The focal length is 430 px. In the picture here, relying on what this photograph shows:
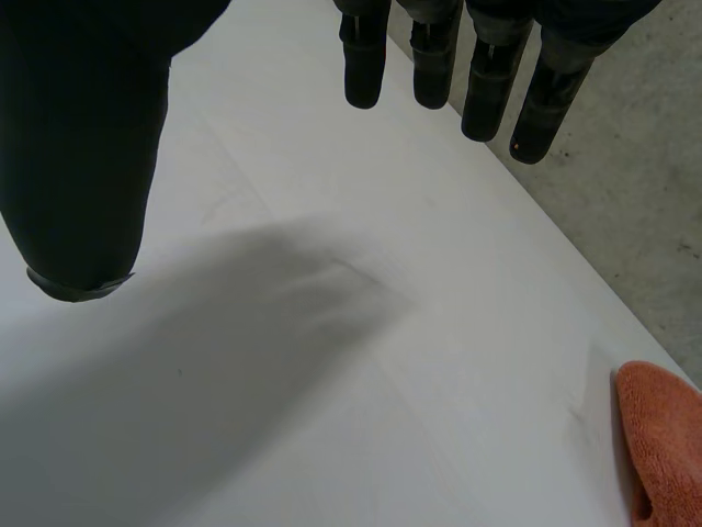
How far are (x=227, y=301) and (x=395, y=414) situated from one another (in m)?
0.103

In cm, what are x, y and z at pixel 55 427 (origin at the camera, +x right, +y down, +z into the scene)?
(-9.1, 5.2, 13.4)

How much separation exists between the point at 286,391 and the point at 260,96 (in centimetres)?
24.1

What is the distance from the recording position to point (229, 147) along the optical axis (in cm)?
27.4

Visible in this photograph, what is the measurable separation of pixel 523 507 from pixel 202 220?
0.235 metres

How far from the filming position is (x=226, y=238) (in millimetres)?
225

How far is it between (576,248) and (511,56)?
62.0 cm

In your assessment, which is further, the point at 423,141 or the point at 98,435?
the point at 423,141

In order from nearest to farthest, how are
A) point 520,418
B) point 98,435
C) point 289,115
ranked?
point 98,435 < point 520,418 < point 289,115

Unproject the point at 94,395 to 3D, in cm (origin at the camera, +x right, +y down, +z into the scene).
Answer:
(-8.6, 4.6, 14.6)

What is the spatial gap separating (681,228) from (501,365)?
0.454 meters

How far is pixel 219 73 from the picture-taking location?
32.2 cm

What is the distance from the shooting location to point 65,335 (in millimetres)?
151

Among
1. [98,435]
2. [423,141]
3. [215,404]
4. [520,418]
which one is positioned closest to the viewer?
[98,435]

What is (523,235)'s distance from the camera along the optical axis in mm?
532

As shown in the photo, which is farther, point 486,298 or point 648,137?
point 648,137

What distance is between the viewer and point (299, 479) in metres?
0.171

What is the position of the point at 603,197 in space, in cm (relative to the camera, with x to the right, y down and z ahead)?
(37.7, -9.2, 62.9)

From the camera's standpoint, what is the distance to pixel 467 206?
0.468 m

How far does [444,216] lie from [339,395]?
249mm

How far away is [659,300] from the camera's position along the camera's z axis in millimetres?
618

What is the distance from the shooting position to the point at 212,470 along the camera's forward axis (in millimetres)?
153

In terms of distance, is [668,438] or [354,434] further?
[668,438]
